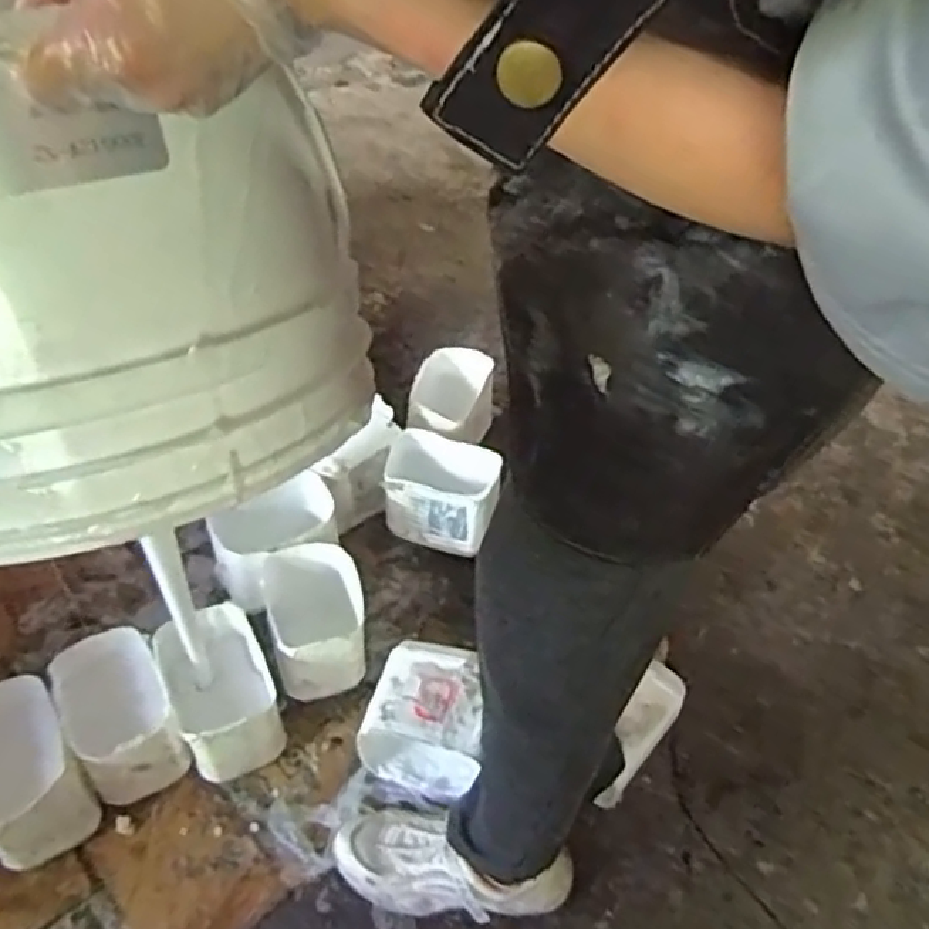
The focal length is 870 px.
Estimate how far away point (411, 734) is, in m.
0.990
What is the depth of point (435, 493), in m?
1.196
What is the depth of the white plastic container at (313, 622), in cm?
110.9
